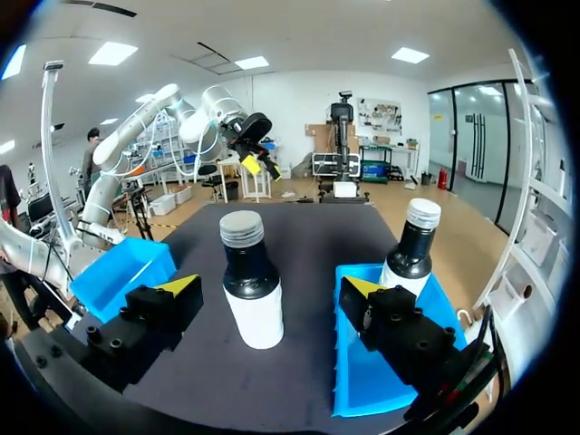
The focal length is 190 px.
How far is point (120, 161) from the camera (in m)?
0.56
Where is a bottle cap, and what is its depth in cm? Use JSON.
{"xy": [240, 227], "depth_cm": 16.1}
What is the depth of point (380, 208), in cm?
240.3
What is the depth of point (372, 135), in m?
3.82
